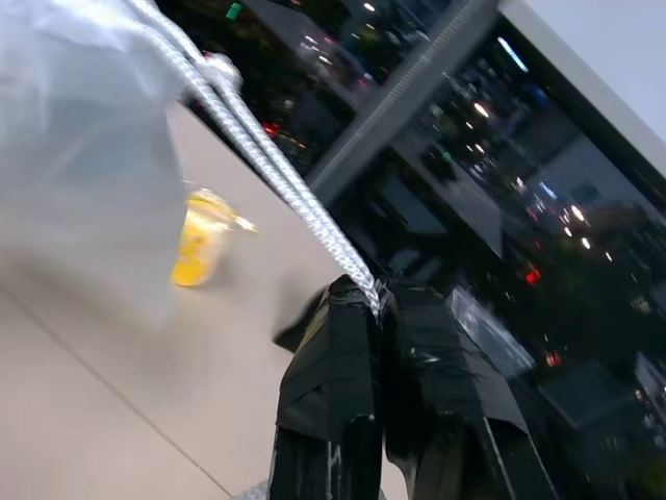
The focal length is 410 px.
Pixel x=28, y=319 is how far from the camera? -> It's roughly 0.292 metres from the lens.
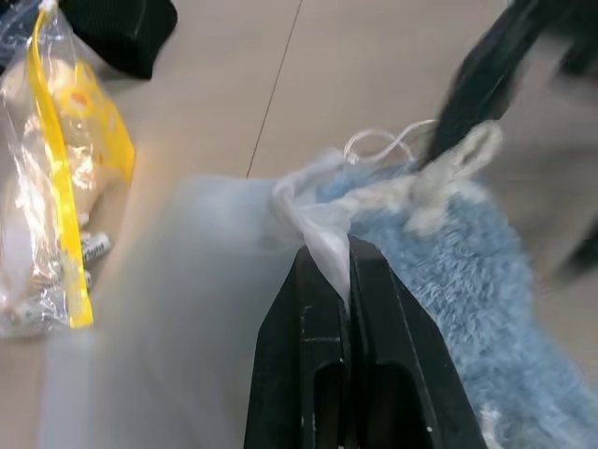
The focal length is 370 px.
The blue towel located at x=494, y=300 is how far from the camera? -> It's roughly 0.094 metres from the lens.
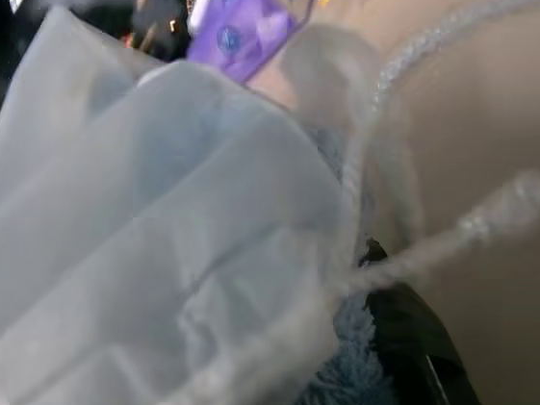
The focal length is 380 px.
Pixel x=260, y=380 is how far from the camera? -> It's roughly 0.061 metres from the lens.
